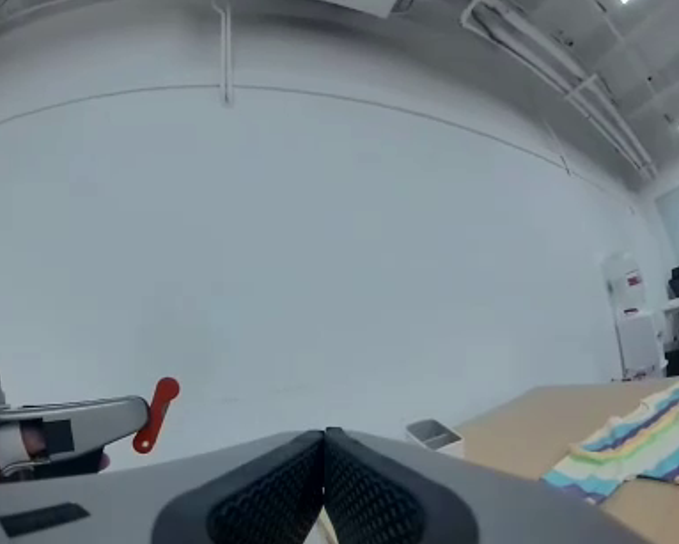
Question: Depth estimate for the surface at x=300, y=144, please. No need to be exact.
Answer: approx. 94cm

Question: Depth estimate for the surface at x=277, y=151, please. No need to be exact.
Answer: approx. 89cm

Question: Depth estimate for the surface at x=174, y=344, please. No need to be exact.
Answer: approx. 60cm

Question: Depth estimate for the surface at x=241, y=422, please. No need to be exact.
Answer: approx. 59cm

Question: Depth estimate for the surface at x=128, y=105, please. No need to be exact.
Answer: approx. 75cm

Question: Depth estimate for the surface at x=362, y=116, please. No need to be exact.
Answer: approx. 110cm

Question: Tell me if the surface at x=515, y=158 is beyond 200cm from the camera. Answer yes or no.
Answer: no

